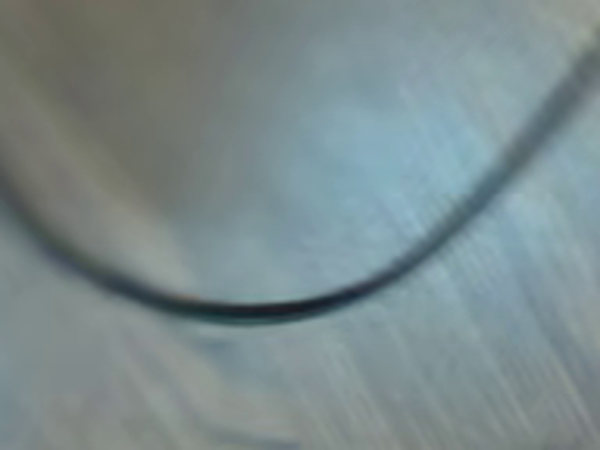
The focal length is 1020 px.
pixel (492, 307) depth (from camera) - 313 mm.
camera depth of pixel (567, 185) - 307 mm.
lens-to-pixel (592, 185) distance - 308 mm.
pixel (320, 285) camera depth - 306 mm.
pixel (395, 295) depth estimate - 309 mm.
